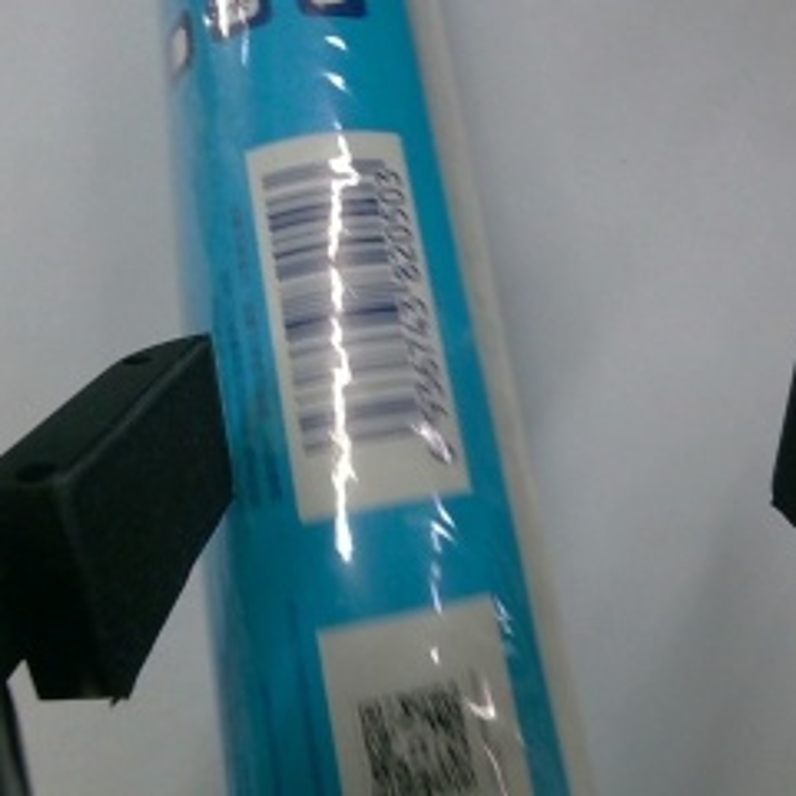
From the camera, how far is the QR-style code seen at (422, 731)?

9.7 centimeters

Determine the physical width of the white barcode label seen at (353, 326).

2.4 centimeters

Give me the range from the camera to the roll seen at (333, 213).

11.1 centimeters

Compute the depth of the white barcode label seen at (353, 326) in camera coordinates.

10.7 centimeters

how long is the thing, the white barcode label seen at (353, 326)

5.9 centimeters

